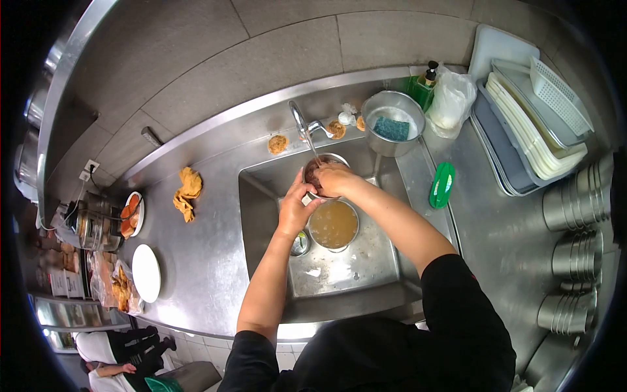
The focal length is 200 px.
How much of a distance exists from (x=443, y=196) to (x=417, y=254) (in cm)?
22.6

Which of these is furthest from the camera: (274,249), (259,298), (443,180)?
(443,180)

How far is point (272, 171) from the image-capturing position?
743 mm

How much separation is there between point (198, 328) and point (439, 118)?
1.08 meters

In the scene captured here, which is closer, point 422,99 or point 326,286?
point 422,99

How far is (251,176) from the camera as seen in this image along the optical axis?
2.358ft

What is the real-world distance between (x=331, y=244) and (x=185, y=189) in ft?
1.99

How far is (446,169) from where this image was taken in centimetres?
46.3

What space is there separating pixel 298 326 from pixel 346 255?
2.576 feet

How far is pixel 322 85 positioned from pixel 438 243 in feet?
1.59

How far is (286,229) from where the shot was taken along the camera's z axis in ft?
1.45

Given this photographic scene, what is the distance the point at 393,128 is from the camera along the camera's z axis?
0.53 meters

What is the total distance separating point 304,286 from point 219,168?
24.78 inches

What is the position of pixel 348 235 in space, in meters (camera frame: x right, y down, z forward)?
(0.110, 0.147, 0.790)

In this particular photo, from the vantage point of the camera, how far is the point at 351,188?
42.1cm

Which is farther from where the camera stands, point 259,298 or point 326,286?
point 326,286

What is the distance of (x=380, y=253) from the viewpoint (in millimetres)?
841

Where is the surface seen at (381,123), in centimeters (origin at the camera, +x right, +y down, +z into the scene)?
(17.4, -21.5, 53.2)

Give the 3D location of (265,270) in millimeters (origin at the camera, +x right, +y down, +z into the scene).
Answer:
(-116, 149, 387)

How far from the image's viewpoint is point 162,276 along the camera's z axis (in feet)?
1.96

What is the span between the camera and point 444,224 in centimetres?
49.0

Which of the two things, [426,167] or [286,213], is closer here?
[286,213]

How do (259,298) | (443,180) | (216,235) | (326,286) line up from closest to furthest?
(259,298), (443,180), (216,235), (326,286)
